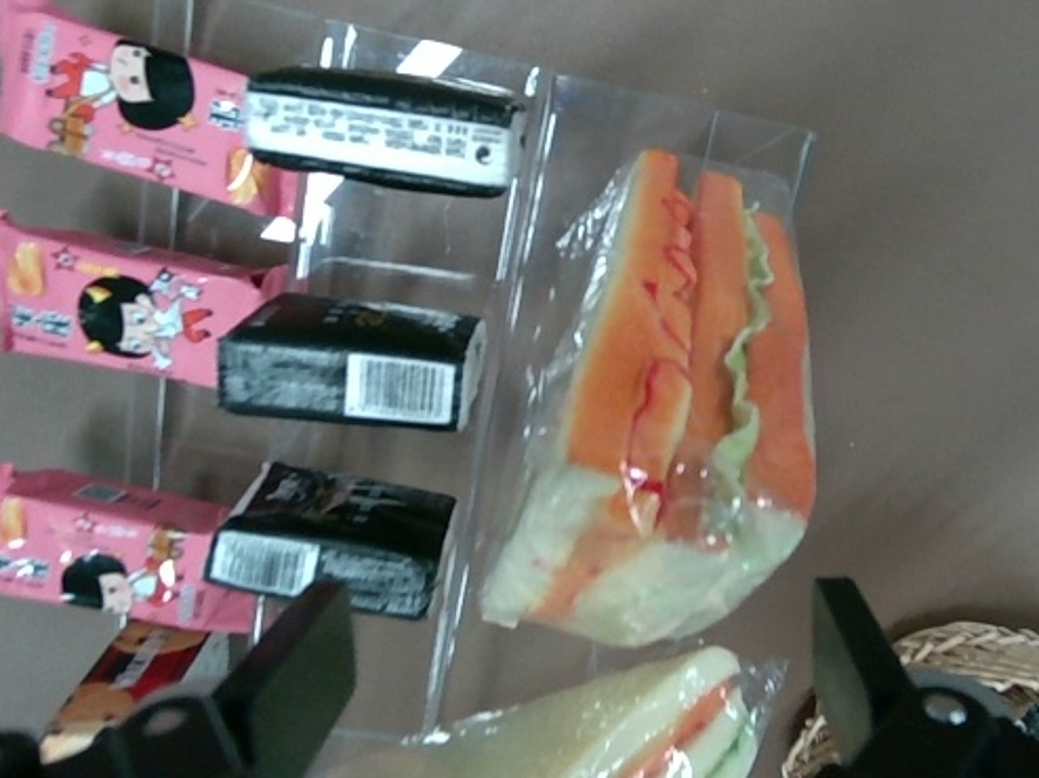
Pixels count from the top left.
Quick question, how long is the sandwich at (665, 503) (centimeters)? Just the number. 11.0
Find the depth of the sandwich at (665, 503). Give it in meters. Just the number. 0.141
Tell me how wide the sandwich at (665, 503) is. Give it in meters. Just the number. 0.047
